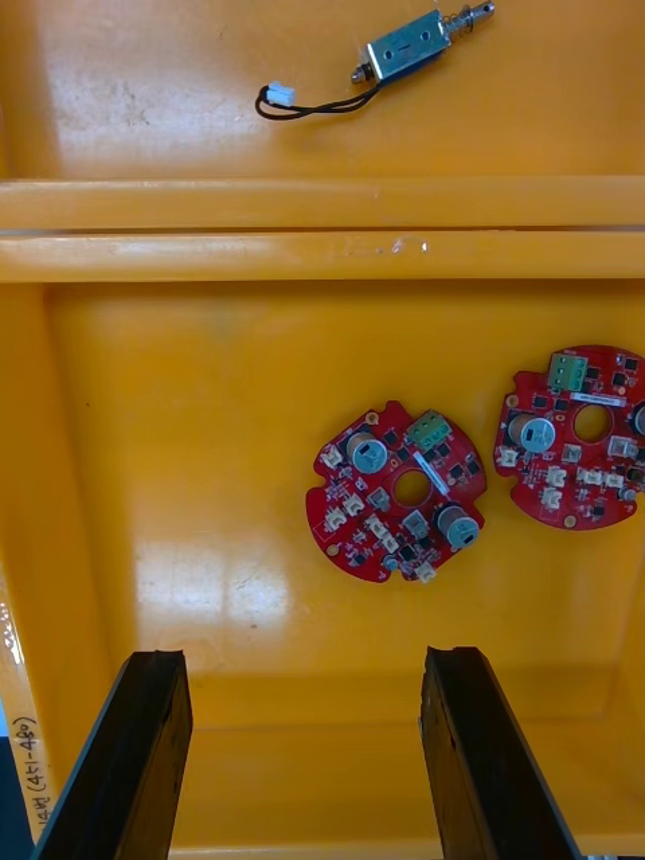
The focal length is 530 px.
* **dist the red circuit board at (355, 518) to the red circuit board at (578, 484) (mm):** 111
